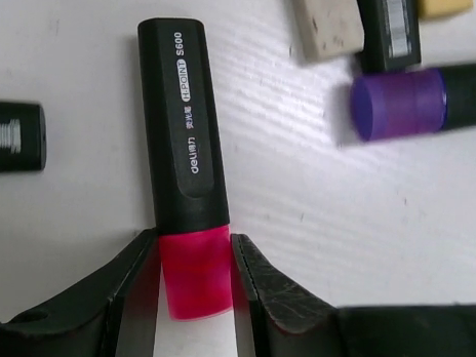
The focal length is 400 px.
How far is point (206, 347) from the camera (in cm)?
4.4
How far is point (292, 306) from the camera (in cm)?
8.0
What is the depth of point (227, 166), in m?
0.156
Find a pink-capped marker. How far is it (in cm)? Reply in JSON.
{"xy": [191, 205], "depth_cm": 13.6}
